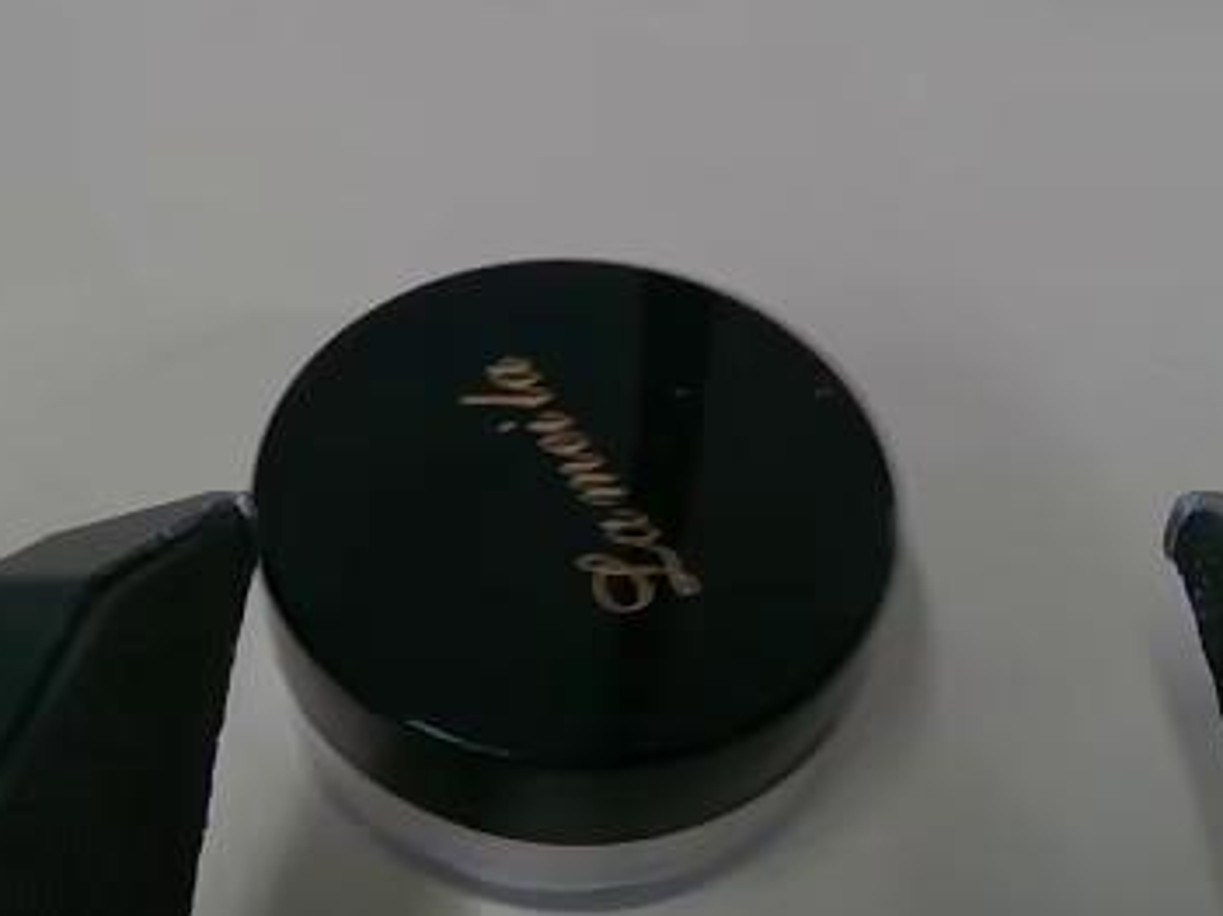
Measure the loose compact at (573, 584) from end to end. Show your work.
Actual size ≈ 5.1 cm
Endpoints: (573, 262), (573, 903)
Size in pixels = 903 − 262 = 641 px
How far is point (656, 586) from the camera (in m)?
0.093
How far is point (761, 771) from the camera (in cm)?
9.9
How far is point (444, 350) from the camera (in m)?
0.106
